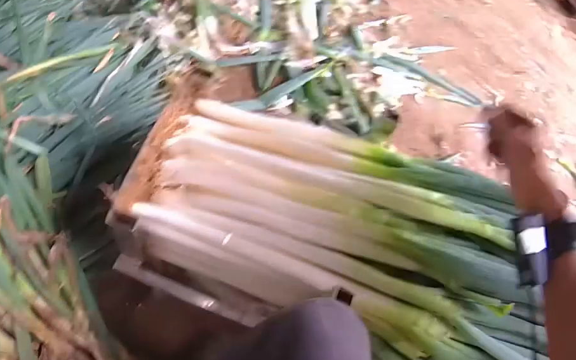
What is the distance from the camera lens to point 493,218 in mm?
481

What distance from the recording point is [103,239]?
662 millimetres

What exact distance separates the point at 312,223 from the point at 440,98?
3.401 feet

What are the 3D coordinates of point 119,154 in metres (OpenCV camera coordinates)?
(-0.323, -0.056, 0.709)

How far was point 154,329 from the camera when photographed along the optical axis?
75.8 centimetres

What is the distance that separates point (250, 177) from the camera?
539mm

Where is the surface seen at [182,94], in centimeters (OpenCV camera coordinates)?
(-15.9, -13.6, 58.8)

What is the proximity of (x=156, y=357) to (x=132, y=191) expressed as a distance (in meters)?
0.455

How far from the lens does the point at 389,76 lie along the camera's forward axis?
1.224m

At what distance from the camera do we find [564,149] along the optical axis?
1552 mm

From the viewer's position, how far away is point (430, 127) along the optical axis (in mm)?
1207

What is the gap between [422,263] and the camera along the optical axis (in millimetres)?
464

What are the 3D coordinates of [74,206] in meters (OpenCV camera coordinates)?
(-0.377, 0.037, 0.622)

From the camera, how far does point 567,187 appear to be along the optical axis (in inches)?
54.83
